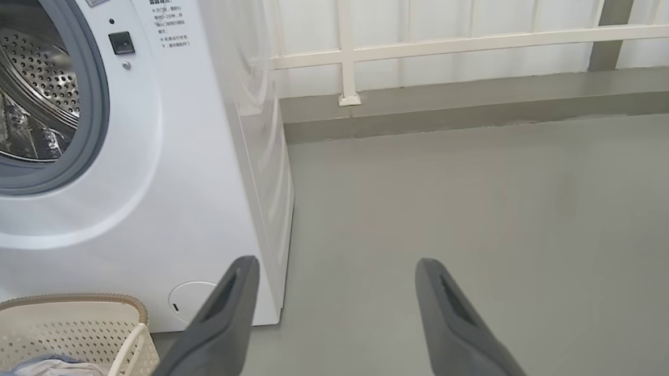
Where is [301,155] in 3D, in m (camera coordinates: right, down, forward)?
(-0.090, -0.089, 1.099)

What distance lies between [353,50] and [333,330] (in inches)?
31.54

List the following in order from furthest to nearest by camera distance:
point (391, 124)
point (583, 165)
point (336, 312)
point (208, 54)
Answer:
point (391, 124)
point (583, 165)
point (336, 312)
point (208, 54)

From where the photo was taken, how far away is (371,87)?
1264 mm

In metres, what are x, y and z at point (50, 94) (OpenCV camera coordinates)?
(-0.468, -0.156, 0.644)

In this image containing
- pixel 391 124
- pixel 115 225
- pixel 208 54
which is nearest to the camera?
pixel 208 54

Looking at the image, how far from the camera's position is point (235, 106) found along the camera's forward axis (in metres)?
0.45

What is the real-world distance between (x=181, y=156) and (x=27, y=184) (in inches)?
8.42

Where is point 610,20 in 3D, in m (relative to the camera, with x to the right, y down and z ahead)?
(0.766, -0.465, 1.122)

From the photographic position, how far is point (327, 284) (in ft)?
2.26

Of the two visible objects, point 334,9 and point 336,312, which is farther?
point 334,9

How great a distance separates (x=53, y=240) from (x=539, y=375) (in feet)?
2.17

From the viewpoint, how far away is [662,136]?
99.8 cm

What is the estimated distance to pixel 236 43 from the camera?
47.8 cm

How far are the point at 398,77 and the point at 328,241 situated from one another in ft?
2.22

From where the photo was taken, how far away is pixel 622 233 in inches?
28.53

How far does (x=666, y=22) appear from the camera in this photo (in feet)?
3.65

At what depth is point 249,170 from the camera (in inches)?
19.08

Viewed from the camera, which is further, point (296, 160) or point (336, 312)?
point (296, 160)

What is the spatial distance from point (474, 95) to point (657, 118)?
1.577 ft

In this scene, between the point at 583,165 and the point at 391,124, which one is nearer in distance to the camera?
the point at 583,165

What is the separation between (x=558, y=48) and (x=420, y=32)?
1.407ft

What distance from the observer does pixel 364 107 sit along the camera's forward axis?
3.823ft
